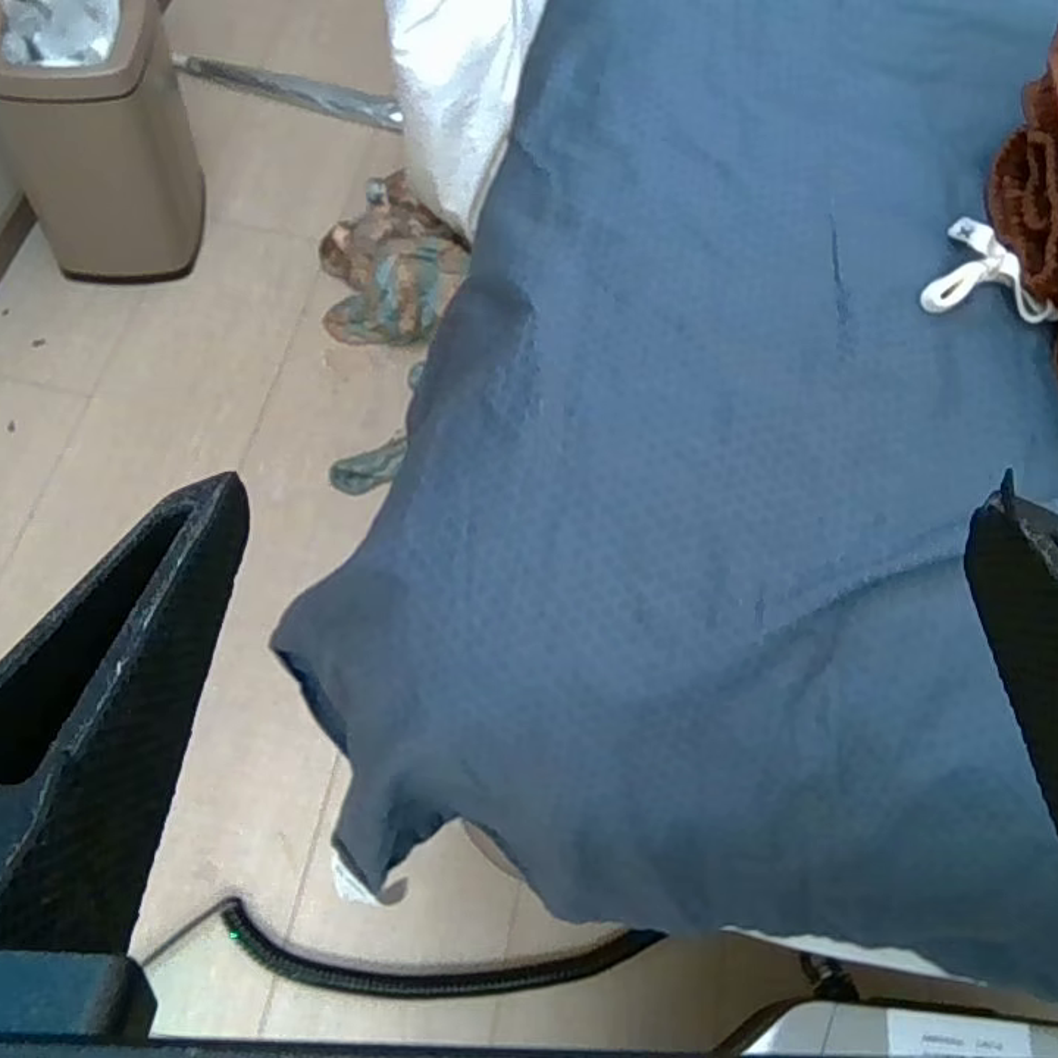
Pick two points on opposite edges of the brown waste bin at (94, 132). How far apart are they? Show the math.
Actual size ≈ 17.6 cm
Endpoints: (8, 155), (183, 110)
Size in the image = √((183 - 8)² + (155 - 110)²) = 181 px
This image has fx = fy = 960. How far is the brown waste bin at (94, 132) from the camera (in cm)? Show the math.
Distance from the camera = focal length × actual size / size in the image = 960 × 17.6 / 181 = 93.3 cm
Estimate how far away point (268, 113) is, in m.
1.277
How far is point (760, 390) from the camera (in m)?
0.431
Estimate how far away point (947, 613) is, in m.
0.403
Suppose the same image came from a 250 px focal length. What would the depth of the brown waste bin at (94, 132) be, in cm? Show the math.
Distance from the camera = focal length × actual size / size in the image = 250 × 17.6 / 181 = 24.3 cm
